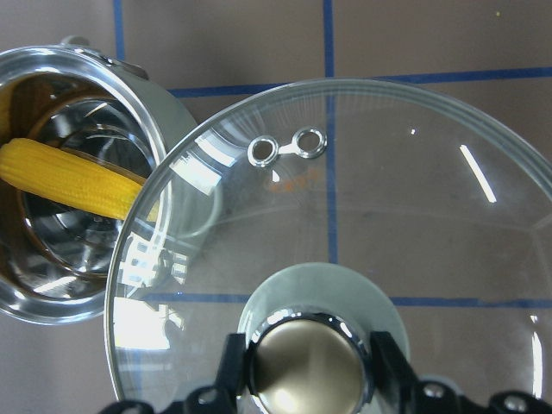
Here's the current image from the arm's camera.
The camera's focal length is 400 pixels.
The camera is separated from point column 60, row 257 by 421 mm.
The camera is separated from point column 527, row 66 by 404 mm.
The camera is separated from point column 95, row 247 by 427 mm.
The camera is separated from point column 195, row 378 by 225 mm.
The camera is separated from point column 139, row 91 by 341 mm.
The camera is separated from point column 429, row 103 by 185 mm.
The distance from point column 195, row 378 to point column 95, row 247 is 257 mm.
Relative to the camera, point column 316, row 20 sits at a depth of 428 mm.
